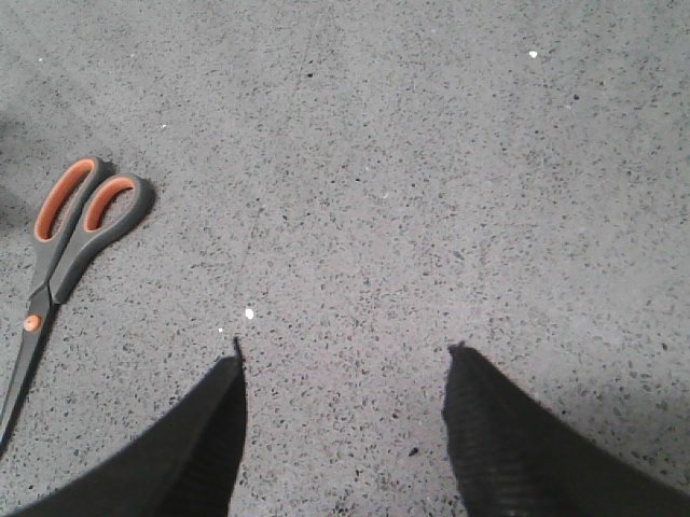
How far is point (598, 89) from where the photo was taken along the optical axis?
0.310m

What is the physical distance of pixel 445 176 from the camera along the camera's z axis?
30.7cm

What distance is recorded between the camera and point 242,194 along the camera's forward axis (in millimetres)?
337

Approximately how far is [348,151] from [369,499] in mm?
199

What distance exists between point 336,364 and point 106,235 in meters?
0.176

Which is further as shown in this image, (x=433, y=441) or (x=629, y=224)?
(x=629, y=224)

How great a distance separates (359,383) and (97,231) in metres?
0.197

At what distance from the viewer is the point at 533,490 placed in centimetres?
6.9

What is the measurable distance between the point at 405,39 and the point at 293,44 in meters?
0.085

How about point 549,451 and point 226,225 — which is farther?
point 226,225

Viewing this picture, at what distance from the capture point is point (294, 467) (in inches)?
9.77

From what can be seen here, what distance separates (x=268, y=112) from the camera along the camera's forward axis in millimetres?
368

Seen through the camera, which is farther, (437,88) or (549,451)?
(437,88)

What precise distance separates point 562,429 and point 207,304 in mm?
249

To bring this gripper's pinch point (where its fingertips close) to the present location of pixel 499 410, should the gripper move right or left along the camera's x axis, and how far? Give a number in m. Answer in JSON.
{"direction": "right", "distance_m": 0.024}

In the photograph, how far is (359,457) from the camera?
0.244 meters

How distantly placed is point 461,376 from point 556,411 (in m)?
0.157

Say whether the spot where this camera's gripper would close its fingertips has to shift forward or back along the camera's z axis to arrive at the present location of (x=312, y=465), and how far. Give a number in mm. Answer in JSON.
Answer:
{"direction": "forward", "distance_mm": 129}

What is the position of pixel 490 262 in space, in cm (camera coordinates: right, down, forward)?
(7.3, 0.8, 27.4)

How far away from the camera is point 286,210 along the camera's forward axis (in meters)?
0.322

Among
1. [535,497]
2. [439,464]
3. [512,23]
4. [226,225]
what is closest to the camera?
[535,497]

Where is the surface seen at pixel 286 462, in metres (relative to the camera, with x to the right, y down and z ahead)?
(-0.030, 0.102, 0.250)

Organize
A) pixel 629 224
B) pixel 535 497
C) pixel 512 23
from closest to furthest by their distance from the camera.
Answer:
1. pixel 535 497
2. pixel 629 224
3. pixel 512 23

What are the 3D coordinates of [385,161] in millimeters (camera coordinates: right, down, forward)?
(22, -53, 323)

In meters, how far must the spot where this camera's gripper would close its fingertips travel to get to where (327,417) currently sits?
0.148

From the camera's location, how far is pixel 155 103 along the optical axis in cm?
40.1

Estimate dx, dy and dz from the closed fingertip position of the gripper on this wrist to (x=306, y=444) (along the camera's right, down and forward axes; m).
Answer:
(-0.021, 0.062, 0.135)
